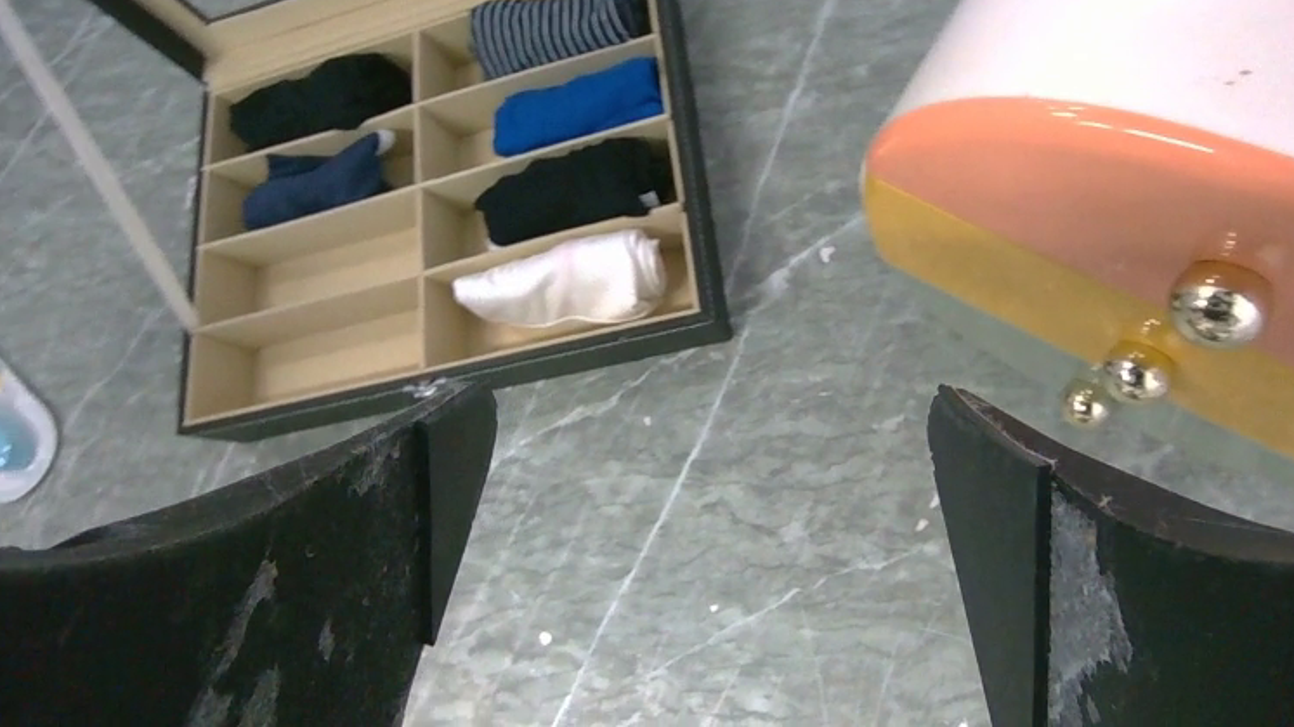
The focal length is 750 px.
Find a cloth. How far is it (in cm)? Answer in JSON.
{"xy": [601, 101], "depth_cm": 43.8}
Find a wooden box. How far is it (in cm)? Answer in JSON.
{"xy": [330, 335], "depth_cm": 49.4}
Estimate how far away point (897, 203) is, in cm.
26.0
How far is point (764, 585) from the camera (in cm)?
39.6
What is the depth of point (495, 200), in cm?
43.8
